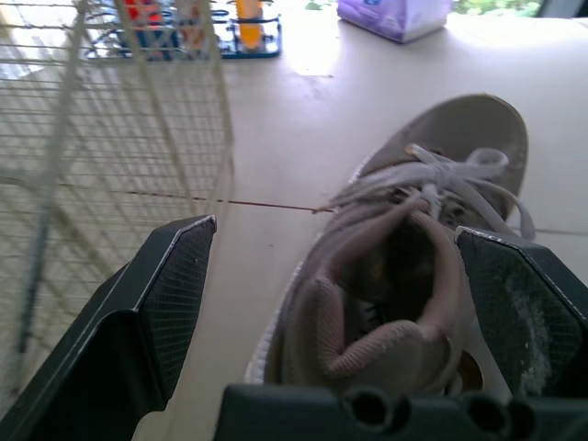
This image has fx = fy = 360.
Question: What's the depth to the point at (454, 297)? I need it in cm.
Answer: The point at (454, 297) sits about 10.4 cm away.

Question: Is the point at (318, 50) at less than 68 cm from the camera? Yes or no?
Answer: Yes

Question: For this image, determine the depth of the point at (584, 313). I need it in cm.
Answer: The camera is 5.9 cm from the point at (584, 313).

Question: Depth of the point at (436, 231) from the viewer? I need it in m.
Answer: About 0.122 m.

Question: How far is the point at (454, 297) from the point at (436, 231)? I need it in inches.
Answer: Somewhere around 1.0 in.

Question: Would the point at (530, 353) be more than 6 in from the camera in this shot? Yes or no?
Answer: No

